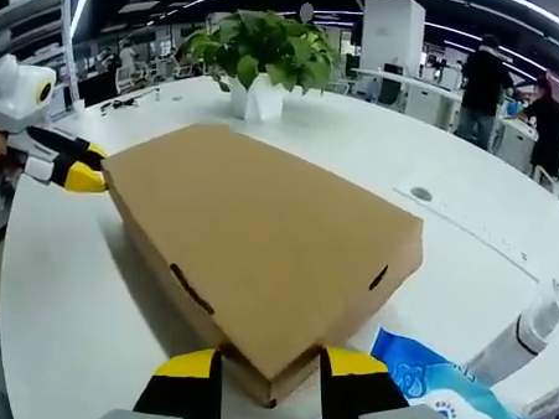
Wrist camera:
Do you think the spot at pixel (x=439, y=201) or the spot at pixel (x=369, y=244) is closer to the camera?
The spot at pixel (x=369, y=244).
Which object lies further away from the lens, the spot at pixel (x=270, y=336) or the spot at pixel (x=170, y=351)?
The spot at pixel (x=170, y=351).
What's the range from the camera to the spot at pixel (x=321, y=112)? I need it in millimetres.
755 millimeters.
whats closer to the camera the spot at pixel (x=435, y=208) or the spot at pixel (x=338, y=45)
The spot at pixel (x=435, y=208).
